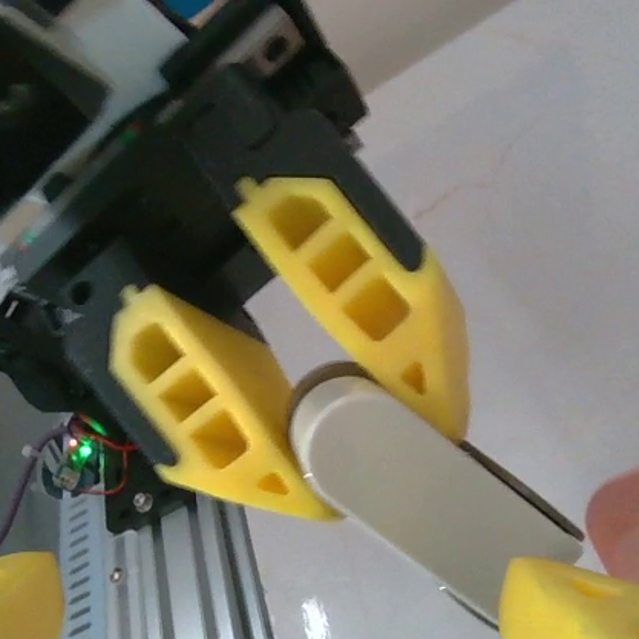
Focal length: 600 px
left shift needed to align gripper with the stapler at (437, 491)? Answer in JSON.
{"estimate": false}
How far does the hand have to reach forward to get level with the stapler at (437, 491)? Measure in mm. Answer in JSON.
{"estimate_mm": 19}
